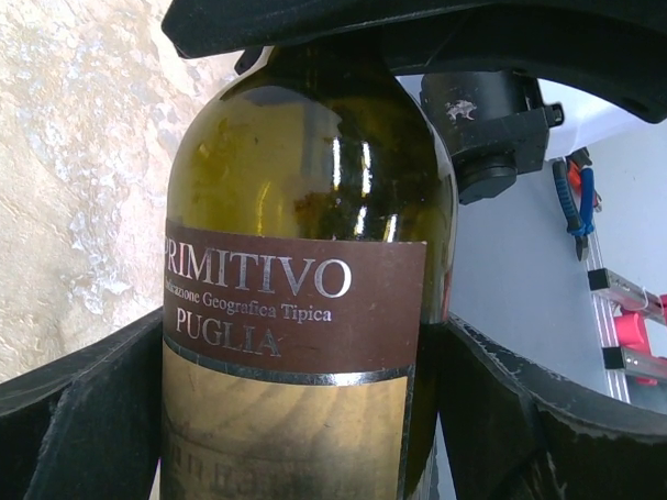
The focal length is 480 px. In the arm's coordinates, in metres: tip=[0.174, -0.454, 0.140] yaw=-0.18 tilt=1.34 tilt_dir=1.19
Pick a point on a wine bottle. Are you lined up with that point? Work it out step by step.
Wine bottle: pixel (312, 209)
Going straight down, the gripper lands at: (307, 316)
Gap right in the picture: about -0.039 m
Gap up in the picture: about 0.003 m
Picture right, in the arm's axes = (cos(yaw), sin(yaw)) = (cos(-0.18), sin(-0.18)) = (0.984, -0.179)
Picture up, in the arm's axes = (-sin(yaw), cos(yaw)) = (0.179, 0.984)
Move = gap right * picture right + gap up * picture up = -0.039 * (0.984, -0.179) + 0.003 * (0.179, 0.984) = (-0.038, 0.010) m
New position = tip + move = (0.174, -0.454) + (-0.038, 0.010) = (0.136, -0.444) m
Length of the move = sqrt((-0.038)^2 + 0.010^2) = 0.039 m
Lined up (within 0.02 m)? 0.039 >= 0.02, so no
